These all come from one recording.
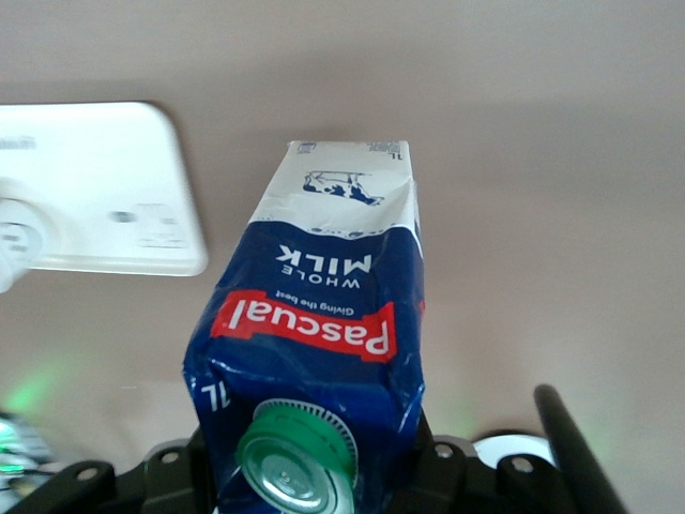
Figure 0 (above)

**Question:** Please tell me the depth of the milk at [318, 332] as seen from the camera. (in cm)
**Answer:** Around 11.2 cm.

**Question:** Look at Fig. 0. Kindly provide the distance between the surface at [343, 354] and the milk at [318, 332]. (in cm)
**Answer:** About 1.0 cm.

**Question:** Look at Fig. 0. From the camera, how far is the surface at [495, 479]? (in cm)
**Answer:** It's roughly 10.6 cm from the lens.

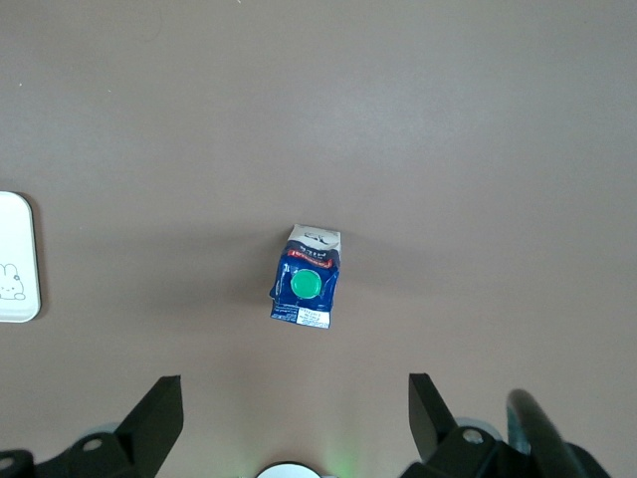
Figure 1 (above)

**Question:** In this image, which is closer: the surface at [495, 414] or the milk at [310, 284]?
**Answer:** The milk at [310, 284] sits closer.

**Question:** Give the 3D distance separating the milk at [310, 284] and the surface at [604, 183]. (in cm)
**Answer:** Just about 51.9 cm.

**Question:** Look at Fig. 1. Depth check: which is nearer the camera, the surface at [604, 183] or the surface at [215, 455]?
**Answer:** I'd say the surface at [604, 183].

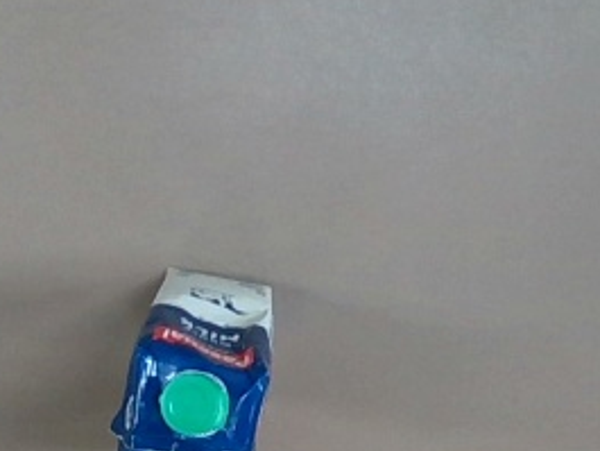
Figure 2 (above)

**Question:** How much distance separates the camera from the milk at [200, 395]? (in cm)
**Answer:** Somewhere near 42.4 cm.

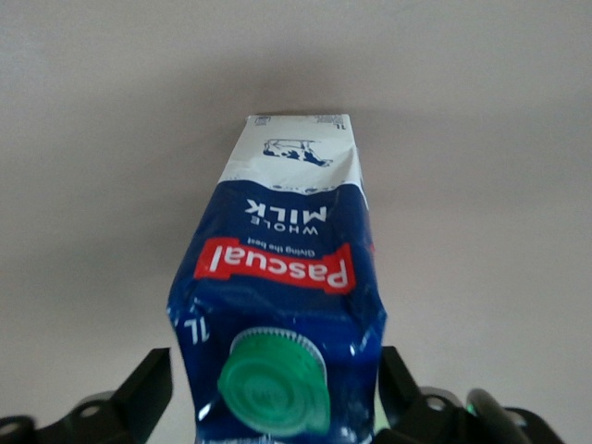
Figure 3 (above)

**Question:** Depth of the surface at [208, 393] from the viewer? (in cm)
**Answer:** It's 11.8 cm away.

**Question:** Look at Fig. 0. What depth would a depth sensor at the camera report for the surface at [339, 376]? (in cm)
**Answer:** The depth is 10.1 cm.

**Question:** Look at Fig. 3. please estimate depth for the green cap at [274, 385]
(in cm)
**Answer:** 10.4 cm, roughly.

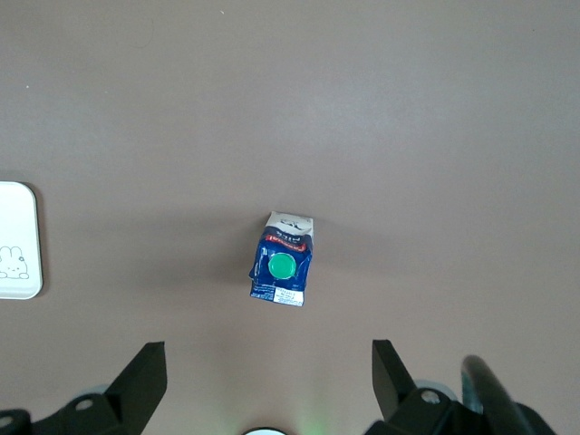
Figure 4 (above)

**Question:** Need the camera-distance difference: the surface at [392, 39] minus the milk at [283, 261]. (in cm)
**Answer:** Approximately 14.3 cm.

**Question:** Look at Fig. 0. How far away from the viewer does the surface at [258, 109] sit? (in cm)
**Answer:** About 42.8 cm from the camera.

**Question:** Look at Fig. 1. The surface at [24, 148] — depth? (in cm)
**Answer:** Its depth is about 61.0 cm.

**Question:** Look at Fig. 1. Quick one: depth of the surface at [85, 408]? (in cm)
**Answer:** Roughly 69.5 cm.

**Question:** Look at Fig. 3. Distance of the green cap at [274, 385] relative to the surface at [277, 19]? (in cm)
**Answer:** It comes to 22.6 cm.

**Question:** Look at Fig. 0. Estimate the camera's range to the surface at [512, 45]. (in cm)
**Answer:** The camera is 36.0 cm from the surface at [512, 45].

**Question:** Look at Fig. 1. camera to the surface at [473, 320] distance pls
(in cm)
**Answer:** It's about 65.6 cm away.

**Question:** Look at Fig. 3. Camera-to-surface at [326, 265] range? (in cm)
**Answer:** 13.0 cm or so.

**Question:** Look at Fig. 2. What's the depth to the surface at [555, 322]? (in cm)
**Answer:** The surface at [555, 322] sits about 64.8 cm away.

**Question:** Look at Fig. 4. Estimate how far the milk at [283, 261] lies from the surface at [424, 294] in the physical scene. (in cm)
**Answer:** I'd say 35.0 cm.

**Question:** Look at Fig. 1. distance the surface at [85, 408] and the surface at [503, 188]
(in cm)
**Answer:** That's roughly 82.4 cm.

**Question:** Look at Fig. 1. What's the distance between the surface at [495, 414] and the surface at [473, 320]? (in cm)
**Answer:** They're about 18.9 cm apart.

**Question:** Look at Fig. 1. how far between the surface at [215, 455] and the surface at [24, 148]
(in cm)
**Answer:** Roughly 62.1 cm in a straight line.

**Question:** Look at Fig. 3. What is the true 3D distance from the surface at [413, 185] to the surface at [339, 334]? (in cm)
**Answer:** The distance is about 21.4 cm.

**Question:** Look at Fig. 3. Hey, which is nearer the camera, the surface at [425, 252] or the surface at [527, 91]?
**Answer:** It looks like the surface at [527, 91] is nearer.

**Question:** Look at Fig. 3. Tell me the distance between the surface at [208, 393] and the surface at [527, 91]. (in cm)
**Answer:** Close to 28.3 cm.

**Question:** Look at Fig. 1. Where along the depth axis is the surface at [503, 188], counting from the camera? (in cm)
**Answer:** Roughly 61.4 cm.

